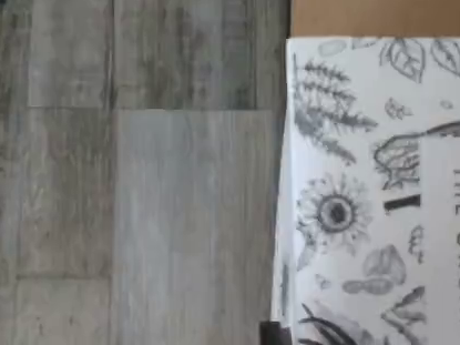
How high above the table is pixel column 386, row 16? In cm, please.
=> 0.0 centimetres
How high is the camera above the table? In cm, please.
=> 32.1 centimetres
